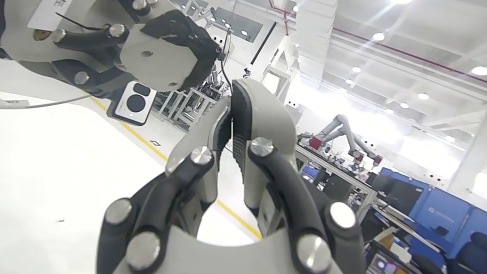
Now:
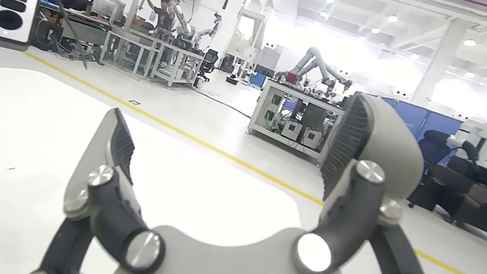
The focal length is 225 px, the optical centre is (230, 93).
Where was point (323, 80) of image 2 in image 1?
[350, 152]
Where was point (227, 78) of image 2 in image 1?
hidden
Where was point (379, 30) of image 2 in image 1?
[408, 106]
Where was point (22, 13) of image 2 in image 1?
[146, 97]
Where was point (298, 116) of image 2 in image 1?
[320, 187]
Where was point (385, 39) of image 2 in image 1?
[414, 116]
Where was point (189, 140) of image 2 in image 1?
hidden
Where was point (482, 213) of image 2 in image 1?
out of view
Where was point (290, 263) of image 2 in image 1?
on the gripper
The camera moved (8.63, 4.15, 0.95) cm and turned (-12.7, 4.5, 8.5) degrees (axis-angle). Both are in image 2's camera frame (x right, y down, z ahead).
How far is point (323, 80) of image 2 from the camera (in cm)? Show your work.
In image 1: (350, 152)
Lens distortion: small
With the camera's turn undone = (350, 152) rotated by (12.7, -4.5, -8.5) degrees = (329, 84)
Disparity in x = 329 - 323 = 6 px, too small to triangulate
Depth: about 371.6 cm
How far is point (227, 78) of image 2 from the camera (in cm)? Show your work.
In image 1: hidden, so can't triangulate
Depth: about 653.2 cm
